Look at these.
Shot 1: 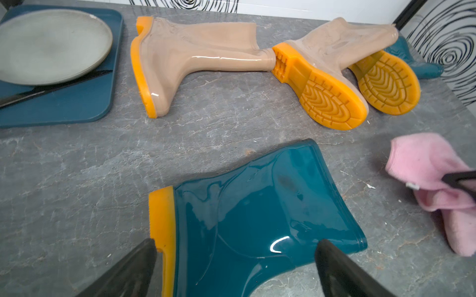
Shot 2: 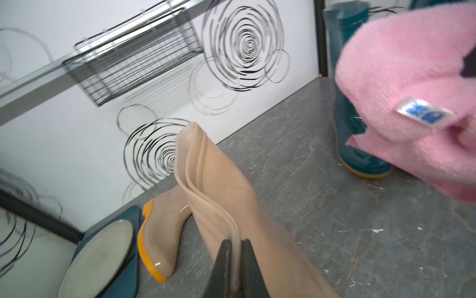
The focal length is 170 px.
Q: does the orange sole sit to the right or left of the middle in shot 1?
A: Right
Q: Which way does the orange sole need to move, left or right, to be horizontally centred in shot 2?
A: Right
